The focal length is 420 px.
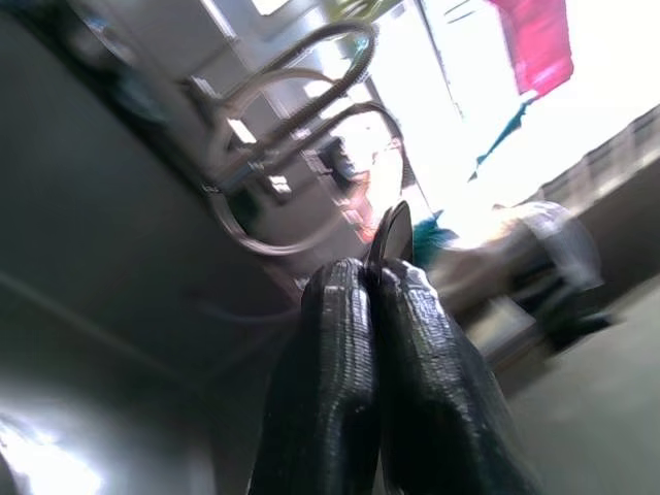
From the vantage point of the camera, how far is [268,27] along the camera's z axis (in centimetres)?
52.5

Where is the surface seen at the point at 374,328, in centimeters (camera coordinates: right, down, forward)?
(0.8, 1.6, 7.8)

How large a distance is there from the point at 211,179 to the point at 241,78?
0.177 m

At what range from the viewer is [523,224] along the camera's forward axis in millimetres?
624

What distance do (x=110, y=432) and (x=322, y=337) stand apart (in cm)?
49.3

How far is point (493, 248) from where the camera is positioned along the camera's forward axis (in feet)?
2.000

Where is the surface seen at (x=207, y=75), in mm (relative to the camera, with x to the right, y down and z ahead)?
(-136, -184, 445)

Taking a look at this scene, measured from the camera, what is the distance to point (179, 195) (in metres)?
0.460

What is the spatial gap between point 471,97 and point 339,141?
0.238 metres

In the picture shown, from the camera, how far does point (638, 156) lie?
0.796 meters

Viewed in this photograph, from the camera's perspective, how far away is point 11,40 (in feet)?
1.115

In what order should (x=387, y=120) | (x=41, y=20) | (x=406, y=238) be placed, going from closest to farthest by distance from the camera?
(x=406, y=238), (x=41, y=20), (x=387, y=120)

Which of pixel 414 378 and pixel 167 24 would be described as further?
pixel 167 24

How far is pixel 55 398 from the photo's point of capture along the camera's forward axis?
41.5 centimetres

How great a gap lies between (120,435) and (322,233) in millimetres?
361

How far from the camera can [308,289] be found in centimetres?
8.2

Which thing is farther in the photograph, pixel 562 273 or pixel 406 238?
pixel 562 273

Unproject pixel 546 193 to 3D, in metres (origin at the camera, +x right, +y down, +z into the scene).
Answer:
(0.415, -0.100, 0.793)

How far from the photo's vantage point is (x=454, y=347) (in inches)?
2.56

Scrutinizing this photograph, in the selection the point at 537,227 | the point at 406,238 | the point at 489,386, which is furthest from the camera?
the point at 537,227

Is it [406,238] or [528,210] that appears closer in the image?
[406,238]

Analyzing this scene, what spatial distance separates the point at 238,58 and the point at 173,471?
48.7 cm

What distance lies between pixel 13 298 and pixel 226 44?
36.3 cm
